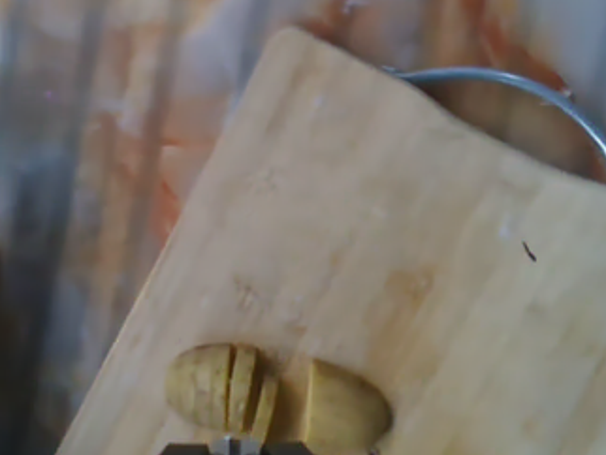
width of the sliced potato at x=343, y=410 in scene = 38 mm
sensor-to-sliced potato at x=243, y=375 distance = 382 mm
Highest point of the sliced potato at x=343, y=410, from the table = 28 mm
